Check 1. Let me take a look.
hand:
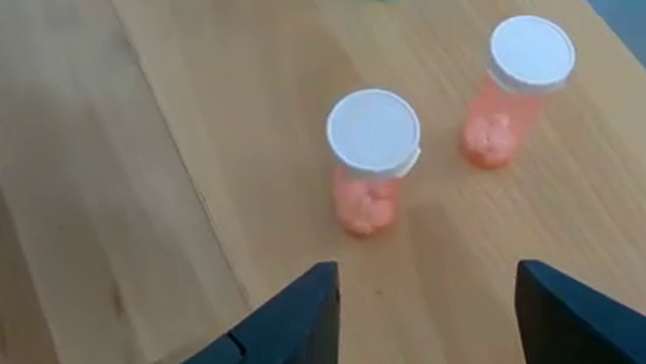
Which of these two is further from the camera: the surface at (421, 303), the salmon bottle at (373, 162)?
the surface at (421, 303)
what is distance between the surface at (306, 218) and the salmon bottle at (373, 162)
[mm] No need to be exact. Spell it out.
sixty-six millimetres
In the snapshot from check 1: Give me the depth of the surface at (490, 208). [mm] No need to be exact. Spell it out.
two hundred ten millimetres
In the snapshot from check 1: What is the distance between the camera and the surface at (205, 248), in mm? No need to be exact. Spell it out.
three hundred sixty-two millimetres
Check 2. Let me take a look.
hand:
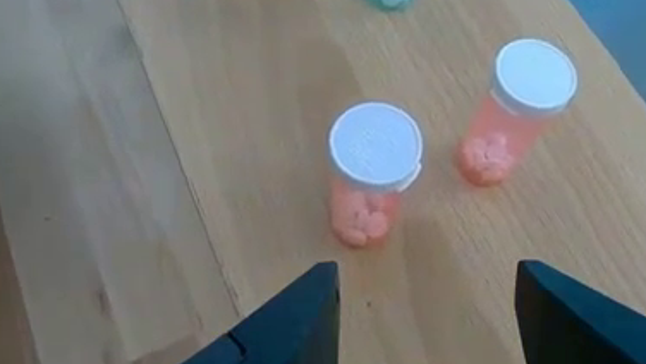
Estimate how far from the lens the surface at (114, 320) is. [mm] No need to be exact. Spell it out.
three hundred forty-two millimetres
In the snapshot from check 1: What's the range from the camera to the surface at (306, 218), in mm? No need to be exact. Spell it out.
two hundred ten millimetres
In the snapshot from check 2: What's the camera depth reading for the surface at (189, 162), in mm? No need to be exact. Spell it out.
two hundred twenty millimetres
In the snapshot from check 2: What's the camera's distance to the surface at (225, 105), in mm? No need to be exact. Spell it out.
two hundred thirty-one millimetres
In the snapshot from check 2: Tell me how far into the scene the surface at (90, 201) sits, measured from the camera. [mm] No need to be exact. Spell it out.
three hundred seventy-three millimetres
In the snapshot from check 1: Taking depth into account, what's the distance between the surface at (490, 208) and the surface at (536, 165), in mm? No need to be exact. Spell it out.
twenty-eight millimetres
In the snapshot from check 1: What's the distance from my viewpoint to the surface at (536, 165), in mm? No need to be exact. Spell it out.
two hundred seventeen millimetres
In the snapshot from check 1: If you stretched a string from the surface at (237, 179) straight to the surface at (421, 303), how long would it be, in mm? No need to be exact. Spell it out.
eighty-three millimetres
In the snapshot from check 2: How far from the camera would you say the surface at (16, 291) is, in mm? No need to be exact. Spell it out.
three hundred forty-eight millimetres
